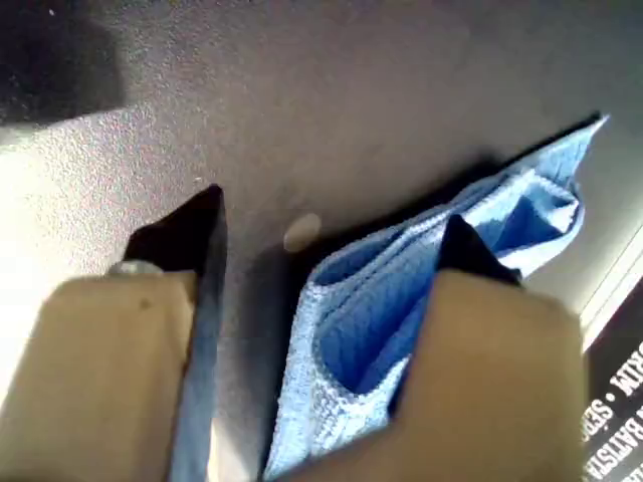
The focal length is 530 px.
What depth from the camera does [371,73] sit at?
0.497ft

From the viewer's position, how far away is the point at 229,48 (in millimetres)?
122

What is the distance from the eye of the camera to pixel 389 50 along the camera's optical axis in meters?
0.150

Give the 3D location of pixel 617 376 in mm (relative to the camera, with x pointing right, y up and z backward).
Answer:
(392, -158, -650)

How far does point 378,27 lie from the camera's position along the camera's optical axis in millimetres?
142

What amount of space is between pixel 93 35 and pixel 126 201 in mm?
41

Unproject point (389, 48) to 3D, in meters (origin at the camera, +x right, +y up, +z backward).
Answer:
(0.025, 0.056, -0.149)

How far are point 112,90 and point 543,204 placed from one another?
0.487ft

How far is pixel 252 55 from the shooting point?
0.127m

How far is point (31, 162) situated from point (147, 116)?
2.7 cm

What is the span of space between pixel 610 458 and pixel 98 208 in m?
0.804

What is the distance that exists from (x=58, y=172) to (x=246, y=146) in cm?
4.8

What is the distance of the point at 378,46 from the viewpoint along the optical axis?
147 millimetres

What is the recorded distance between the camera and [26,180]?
115mm

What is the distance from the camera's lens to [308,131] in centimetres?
15.2

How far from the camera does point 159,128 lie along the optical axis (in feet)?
0.409

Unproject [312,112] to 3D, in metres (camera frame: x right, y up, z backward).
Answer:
(0.003, 0.038, -0.148)

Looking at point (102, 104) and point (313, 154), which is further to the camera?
point (313, 154)

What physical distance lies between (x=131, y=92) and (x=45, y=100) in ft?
0.058

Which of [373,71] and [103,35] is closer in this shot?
[103,35]
